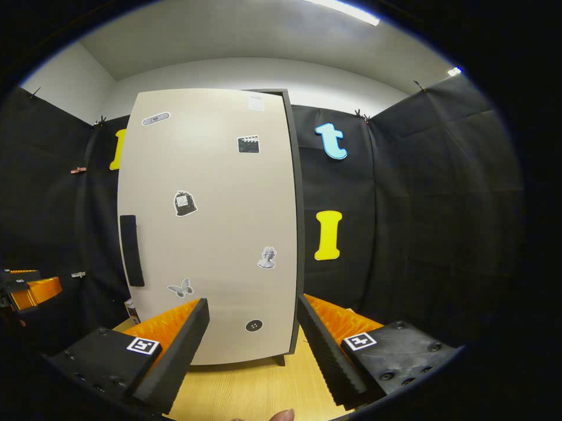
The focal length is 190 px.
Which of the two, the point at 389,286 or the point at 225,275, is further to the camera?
the point at 389,286

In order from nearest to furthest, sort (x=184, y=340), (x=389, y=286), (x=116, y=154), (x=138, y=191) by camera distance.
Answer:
(x=184, y=340)
(x=138, y=191)
(x=116, y=154)
(x=389, y=286)

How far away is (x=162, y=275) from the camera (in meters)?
0.281

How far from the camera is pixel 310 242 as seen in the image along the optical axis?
3.113 ft

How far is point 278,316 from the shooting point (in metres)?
0.372

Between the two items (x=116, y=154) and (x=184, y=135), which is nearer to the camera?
(x=184, y=135)

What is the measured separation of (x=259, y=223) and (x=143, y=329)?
302mm

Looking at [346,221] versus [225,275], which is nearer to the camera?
[225,275]

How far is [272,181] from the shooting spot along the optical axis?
0.372 metres

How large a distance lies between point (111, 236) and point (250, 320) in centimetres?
82.1

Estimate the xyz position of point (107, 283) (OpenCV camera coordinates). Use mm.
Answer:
(-859, 433, 576)

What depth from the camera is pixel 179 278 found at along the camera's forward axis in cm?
29.5

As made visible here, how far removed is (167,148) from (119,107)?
1.059 m

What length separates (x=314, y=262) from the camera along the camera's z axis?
0.952 meters

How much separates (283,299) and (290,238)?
16.0 cm

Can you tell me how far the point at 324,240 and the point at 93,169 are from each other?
1.322 m

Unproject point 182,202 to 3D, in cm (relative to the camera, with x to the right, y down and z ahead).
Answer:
(-17.7, -1.9, 30.8)

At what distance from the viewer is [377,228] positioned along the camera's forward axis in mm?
1013

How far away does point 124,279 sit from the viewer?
64.5 cm

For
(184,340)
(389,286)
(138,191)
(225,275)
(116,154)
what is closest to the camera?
(184,340)

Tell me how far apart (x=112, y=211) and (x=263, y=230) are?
825mm

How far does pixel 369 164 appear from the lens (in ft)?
3.367

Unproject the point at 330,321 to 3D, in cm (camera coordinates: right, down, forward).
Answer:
(3.5, 7.9, 9.9)
